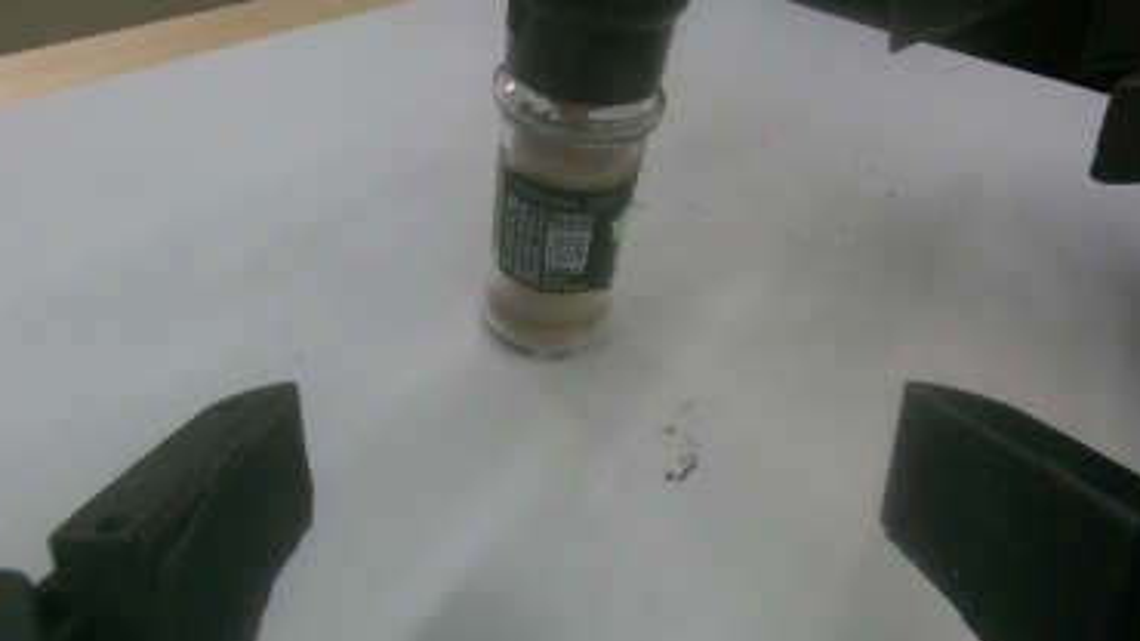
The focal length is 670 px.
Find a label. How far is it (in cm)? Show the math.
Pixel: (562, 226)
Edges: (498, 227), (621, 236)
Size in the image = √((621 − 498)² + (236 − 227)²) = 123 px
Physical size ≈ 3.3 cm
Depth = focal length × physical size ÷ size in the image = 670 × 3.3 ÷ 123 = 18.0 cm
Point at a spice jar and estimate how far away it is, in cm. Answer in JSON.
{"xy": [577, 75], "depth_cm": 14.3}
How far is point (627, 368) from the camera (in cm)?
20.8
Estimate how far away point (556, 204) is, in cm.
16.6
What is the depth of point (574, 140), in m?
0.152
